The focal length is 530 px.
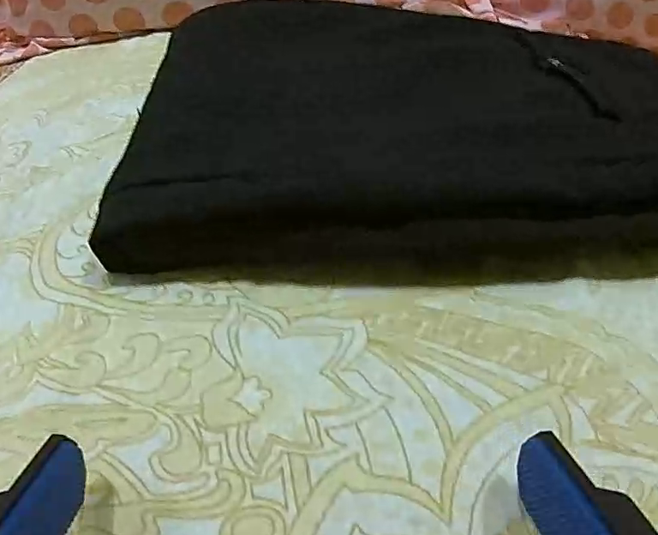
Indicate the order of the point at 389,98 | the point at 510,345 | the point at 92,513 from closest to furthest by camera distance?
the point at 92,513
the point at 510,345
the point at 389,98

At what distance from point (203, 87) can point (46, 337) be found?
5.28 inches

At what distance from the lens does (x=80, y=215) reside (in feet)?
0.627

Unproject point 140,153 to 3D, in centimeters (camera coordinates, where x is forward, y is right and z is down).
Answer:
(18.9, -7.1, -4.4)

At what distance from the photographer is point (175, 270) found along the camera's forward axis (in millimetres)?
169

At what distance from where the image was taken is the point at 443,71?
25.6 centimetres

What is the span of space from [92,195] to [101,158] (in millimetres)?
34

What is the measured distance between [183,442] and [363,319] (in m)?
0.064

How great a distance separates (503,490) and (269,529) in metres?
0.057

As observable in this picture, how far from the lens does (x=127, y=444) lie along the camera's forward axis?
12.1 cm

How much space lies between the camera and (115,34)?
39.3 centimetres

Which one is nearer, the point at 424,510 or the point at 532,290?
the point at 424,510

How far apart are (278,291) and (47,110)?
0.708 feet

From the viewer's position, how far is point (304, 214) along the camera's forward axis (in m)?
0.160

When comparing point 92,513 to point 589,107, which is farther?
point 589,107

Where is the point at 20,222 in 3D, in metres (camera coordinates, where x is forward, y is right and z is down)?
(0.188, -0.126, -0.020)

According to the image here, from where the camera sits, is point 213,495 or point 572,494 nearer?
point 572,494

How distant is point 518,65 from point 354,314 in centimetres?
19.8

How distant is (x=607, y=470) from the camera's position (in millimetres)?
116

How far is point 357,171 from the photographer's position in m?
0.166

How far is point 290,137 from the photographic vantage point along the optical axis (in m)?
0.200

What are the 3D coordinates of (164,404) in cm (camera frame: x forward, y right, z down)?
(13.1, -4.3, 3.6)

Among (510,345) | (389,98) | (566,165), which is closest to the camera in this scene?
(510,345)
